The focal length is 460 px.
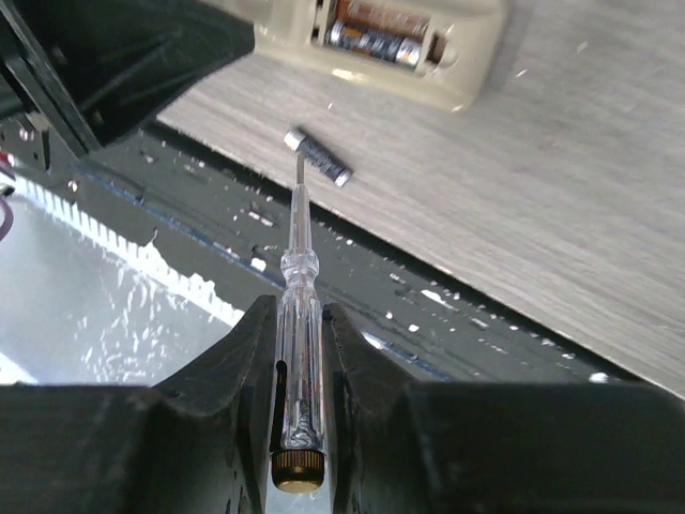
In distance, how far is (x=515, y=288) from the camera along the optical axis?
0.826 ft

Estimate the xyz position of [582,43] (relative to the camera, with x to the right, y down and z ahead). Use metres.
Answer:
(0.095, -0.085, 0.189)

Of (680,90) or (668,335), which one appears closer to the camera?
(680,90)

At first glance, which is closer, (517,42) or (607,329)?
(517,42)

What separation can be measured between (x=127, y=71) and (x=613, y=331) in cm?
25.0

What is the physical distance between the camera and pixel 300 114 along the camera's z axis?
25.6 centimetres

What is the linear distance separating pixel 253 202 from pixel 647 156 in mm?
211

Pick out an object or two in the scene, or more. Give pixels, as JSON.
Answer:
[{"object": "clear-handled screwdriver", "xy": [300, 278]}]

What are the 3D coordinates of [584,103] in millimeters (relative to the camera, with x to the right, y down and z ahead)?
(100, -64, 199)

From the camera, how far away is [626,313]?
0.233m

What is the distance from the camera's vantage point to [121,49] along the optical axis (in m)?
0.156

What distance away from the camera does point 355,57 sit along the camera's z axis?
208 millimetres

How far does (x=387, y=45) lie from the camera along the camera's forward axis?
0.200m

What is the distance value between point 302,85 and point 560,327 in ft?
0.615

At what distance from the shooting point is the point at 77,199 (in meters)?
0.374

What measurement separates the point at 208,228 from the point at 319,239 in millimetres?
92

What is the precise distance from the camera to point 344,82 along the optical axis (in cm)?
23.7

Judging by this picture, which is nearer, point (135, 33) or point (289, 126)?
point (135, 33)
